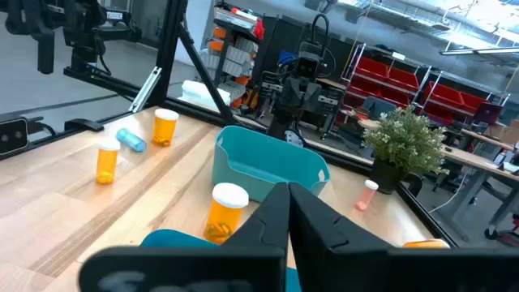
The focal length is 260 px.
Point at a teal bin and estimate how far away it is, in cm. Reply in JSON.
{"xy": [258, 161], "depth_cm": 54.9}
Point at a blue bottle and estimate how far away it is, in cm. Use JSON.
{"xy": [126, 137], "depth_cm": 47.9}
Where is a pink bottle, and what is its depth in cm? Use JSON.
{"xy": [371, 186], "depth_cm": 52.5}
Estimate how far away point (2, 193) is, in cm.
29.6
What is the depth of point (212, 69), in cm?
267.2
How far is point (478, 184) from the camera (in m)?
2.830
